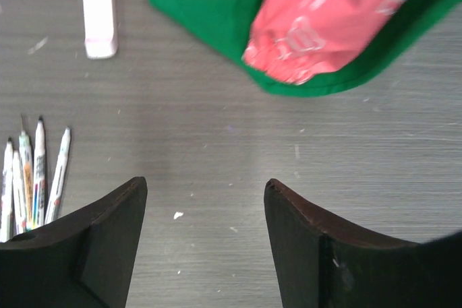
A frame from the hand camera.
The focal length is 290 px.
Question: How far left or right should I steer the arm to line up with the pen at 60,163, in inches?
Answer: Looks like 6.2 in to the left.

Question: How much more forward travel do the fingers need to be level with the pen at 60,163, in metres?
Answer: Approximately 0.107 m.

